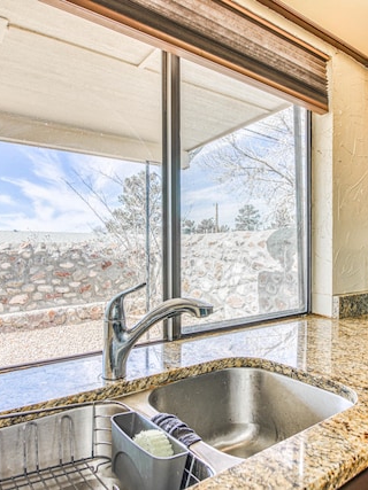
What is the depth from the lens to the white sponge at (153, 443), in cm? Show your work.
Edge pixels: (140, 431), (173, 454)
True size across the line of sight ≈ 7.7 cm
Apparent size = √((173 - 140)² + (454 - 431)²) = 40 px
Focal length ≈ 370 px
Distance from the camera = focal length × true size / apparent size = 370 × 7.7 / 40 = 71.2 cm
